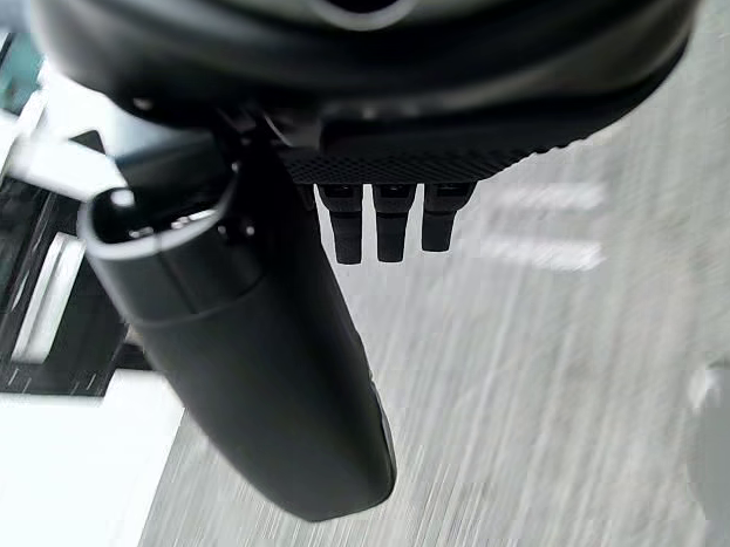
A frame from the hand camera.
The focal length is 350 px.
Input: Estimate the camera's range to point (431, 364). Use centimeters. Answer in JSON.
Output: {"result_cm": 75.2}
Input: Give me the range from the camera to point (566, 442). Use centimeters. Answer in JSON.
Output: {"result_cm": 54.9}
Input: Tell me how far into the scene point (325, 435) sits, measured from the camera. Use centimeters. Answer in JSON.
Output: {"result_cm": 6.8}
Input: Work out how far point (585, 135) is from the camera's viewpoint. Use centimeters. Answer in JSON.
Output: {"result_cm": 6.0}
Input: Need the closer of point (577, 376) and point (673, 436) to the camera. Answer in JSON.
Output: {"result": "point (673, 436)"}
